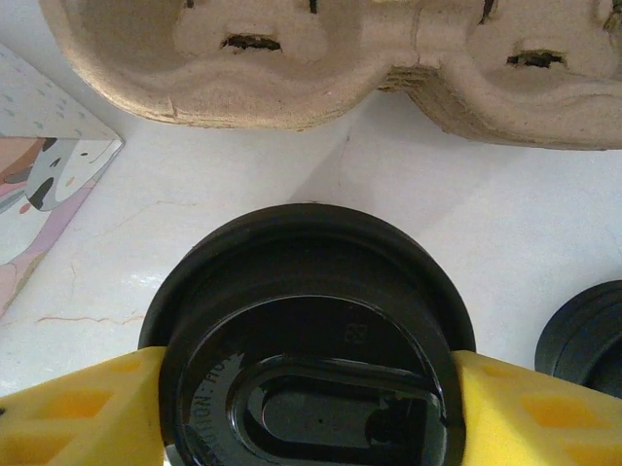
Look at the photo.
> At what distance from the camera does pixel (283,199) appear (millimeters)? A rough figure will do.
~198 millimeters
> What distance separates pixel (164,58) from the camera (millimeters)? A rough figure will do.
~129 millimeters
> Taking depth into account, what's the distance between pixel (198,181) and pixel (455,386) (millimeters)? A rough figure will do.
~155 millimeters
> Find out if pixel (455,386) is farther than 50 millimeters from the camera
Yes or no?
Yes
